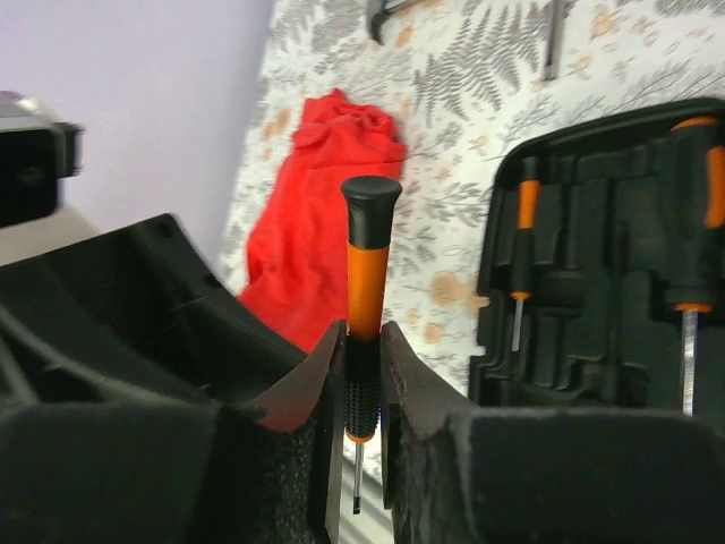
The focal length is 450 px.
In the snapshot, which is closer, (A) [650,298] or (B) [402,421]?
(B) [402,421]

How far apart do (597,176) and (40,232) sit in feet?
0.980

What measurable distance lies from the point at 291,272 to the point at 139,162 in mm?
352

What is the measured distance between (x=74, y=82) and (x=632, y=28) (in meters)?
0.663

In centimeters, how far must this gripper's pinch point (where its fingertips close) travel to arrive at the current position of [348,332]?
1.0

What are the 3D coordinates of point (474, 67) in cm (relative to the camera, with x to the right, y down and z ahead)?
(9.2, -18.0, 37.7)

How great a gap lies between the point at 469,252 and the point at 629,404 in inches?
6.24

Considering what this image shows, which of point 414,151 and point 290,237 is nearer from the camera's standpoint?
point 414,151

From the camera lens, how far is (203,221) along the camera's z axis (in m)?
0.741

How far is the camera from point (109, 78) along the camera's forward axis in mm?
626

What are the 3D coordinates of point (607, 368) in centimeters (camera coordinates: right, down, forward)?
(13.3, 5.0, 24.2)

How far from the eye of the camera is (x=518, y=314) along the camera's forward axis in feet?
0.940

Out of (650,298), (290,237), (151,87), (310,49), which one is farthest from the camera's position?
(151,87)

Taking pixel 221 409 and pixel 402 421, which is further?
pixel 402 421

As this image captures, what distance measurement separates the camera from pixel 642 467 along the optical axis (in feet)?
0.101

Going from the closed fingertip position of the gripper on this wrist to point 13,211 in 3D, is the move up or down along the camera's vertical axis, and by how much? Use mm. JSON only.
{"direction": "up", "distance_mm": 44}

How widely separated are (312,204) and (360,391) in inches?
13.68

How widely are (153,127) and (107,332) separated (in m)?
0.617

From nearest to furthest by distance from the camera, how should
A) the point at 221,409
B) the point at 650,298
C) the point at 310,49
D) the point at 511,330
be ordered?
the point at 221,409
the point at 650,298
the point at 511,330
the point at 310,49

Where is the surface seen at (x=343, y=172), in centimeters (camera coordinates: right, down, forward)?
(-2.2, -10.0, 42.6)

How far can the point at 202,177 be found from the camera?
0.729m

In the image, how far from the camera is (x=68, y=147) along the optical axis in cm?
18.1

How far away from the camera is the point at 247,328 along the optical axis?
0.184 metres

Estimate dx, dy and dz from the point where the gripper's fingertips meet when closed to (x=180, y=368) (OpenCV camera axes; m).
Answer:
(-0.083, 0.023, 0.050)

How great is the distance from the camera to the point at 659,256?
23.8cm

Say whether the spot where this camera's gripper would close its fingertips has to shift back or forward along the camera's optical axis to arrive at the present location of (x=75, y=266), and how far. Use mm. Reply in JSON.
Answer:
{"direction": "forward", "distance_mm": 22}

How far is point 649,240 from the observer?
24.3 centimetres
